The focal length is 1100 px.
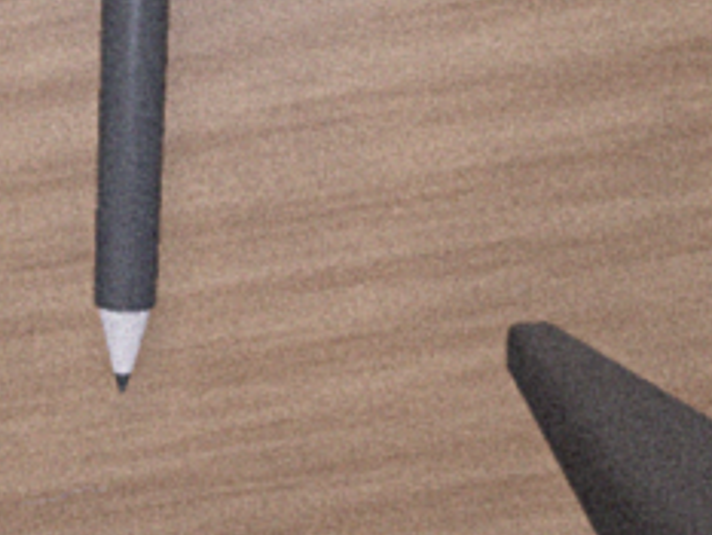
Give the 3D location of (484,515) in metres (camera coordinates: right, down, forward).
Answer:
(0.030, 0.060, 0.277)

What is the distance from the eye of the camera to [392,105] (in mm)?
240

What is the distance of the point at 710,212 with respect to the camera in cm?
25.9

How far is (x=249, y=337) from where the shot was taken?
25.3cm

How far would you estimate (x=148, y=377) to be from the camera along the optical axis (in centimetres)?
25.2

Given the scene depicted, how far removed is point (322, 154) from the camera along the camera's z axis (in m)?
0.241

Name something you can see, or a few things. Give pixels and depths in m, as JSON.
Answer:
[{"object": "marker", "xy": [132, 114], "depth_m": 0.218}]

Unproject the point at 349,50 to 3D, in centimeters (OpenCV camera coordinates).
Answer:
(-0.1, -4.6, 23.4)

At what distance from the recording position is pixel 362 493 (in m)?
0.270

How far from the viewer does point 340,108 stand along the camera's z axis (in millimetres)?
238

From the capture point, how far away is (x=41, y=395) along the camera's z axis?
0.250m
